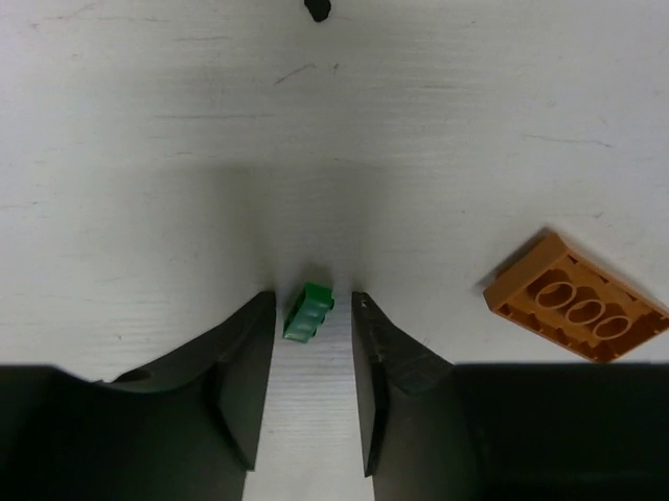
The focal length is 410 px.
Q: how much behind the tabletop near x=439, y=125 is the orange lego near x=575, y=308
Report lengths in centimeters.
A: 3.6
Q: how much behind the spot at pixel x=644, y=32 is the spot at pixel x=476, y=319
Report lengths in centimeters.
A: 6.4
Q: how much behind the spot at pixel x=395, y=452 is the green lego near x=308, y=313
Report lengths in centimeters.
A: 7.3
Q: how much behind the spot at pixel x=192, y=54 is the spot at pixel x=547, y=283
Report lengths in centimeters.
A: 3.5
Q: Tell me the distance from the viewpoint to the spot at pixel x=506, y=20. Report lengths in centimeters.
A: 9.5
Q: what is distance of the spot at pixel x=333, y=45 to the camera
Report lengths in centimeters.
A: 9.7
Q: Distance, the orange lego near x=575, y=308 to the tabletop near x=439, y=125 in centimeters?
A: 8.8
